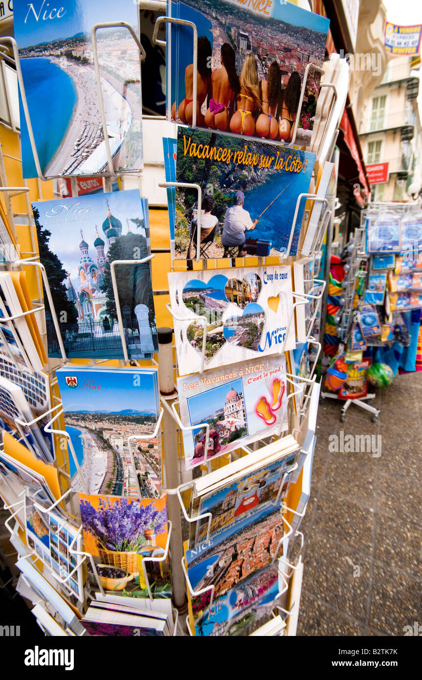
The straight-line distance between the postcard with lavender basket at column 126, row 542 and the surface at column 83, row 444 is 13.2 centimeters.
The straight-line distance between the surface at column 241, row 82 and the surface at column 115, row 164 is 15.0 centimeters.
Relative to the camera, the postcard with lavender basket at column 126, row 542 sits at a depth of 42.4 centimeters.
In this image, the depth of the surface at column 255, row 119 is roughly 37.7 centimeters.
